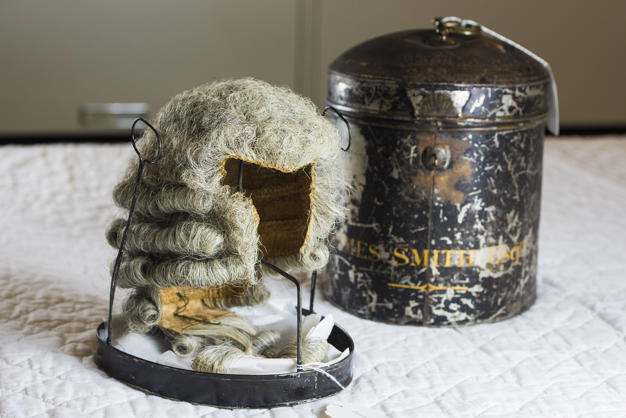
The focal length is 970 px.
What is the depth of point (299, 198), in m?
0.86
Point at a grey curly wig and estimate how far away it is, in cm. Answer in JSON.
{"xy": [223, 215], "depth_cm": 75.0}
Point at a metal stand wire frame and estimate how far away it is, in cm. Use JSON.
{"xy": [131, 215], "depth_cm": 77.3}
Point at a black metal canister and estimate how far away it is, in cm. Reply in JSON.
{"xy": [439, 177], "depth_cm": 91.0}
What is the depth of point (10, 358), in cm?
84.6
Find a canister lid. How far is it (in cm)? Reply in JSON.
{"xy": [442, 77], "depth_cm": 88.5}
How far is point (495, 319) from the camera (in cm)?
96.0
